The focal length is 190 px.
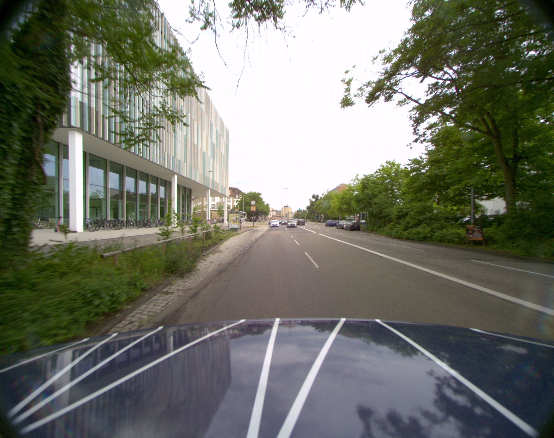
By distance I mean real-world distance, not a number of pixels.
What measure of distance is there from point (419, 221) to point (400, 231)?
6.06 feet

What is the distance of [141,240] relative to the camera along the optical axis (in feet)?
43.9

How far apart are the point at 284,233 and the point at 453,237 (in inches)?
603

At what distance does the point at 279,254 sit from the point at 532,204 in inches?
461

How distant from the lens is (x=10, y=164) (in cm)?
235

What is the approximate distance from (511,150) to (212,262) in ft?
60.8

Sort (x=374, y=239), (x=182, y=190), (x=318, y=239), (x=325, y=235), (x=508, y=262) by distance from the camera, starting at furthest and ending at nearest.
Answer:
(x=182, y=190), (x=325, y=235), (x=374, y=239), (x=318, y=239), (x=508, y=262)

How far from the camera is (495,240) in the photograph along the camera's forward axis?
10403mm

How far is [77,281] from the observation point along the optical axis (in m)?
3.62

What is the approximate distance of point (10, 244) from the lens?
9.10 feet

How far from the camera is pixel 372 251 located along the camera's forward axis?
400 inches

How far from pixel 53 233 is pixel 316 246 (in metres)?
10.5

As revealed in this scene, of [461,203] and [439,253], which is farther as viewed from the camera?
[461,203]

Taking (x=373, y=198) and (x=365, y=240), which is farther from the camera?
(x=373, y=198)

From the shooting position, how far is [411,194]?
909 inches

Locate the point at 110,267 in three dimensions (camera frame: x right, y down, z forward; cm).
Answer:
(-430, 117, 498)

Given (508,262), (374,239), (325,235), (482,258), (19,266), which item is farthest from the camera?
(325,235)

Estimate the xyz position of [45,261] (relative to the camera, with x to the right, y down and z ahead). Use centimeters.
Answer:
(-431, 73, 360)

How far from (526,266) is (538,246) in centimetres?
300

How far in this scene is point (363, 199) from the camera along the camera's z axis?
87.3ft

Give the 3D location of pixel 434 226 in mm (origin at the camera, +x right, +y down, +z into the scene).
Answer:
(11596, 406, 14427)

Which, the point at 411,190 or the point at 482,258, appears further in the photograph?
the point at 411,190

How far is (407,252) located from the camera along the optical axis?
985cm
